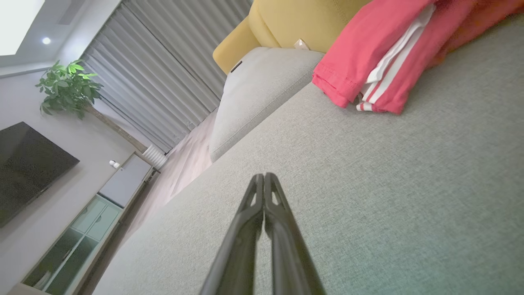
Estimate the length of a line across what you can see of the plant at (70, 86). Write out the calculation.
Actual size: about 77.0 cm
Opposite edges: (47, 113), (85, 71)
Apparent size = sqrt((85 - 47)^2 + (113 - 71)^2) = 57 px
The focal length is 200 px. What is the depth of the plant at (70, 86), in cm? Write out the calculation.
Distance from the camera = focal length * actual size / apparent size = 200 * 77.0 / 57 = 270.2 cm
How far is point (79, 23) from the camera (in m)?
2.906
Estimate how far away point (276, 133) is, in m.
0.343
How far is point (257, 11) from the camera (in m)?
1.479
